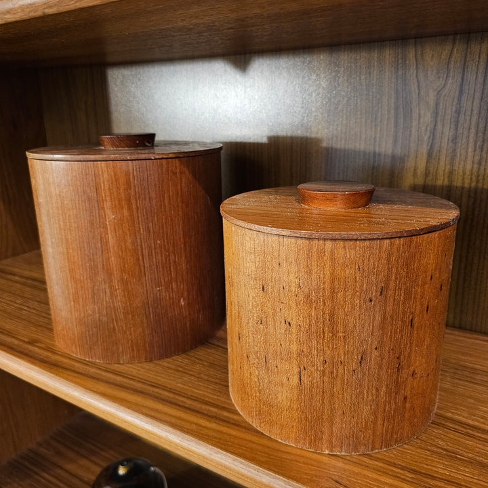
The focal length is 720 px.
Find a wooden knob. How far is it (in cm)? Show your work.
Position in the image: (335, 194)
Endpoints: (299, 194), (372, 194)
Size in pixels = 372 − 299 = 73 px
True size ≈ 5.1 cm
Depth = focal length × true size / size in pixels = 720 × 5.1 / 73 = 50.3 cm
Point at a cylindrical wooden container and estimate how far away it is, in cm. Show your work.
Position in the image: (337, 312)
Endpoints: (337, 184), (337, 452)
Size in pixels = 452 − 184 = 268 px
True size ≈ 18.0 cm
Depth = focal length × true size / size in pixels = 720 × 18.0 / 268 = 48.4 cm
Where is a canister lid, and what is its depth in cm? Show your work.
Position in the image: (340, 216)
Endpoints: (220, 210), (458, 214)
Size in pixels = √((458 − 220)² + (214 − 210)²) = 238 px
True size ≈ 16.3 cm
Depth = focal length × true size / size in pixels = 720 × 16.3 / 238 = 49.3 cm
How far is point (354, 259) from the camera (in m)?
0.45
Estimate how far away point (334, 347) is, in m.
0.47
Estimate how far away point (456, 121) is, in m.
0.62
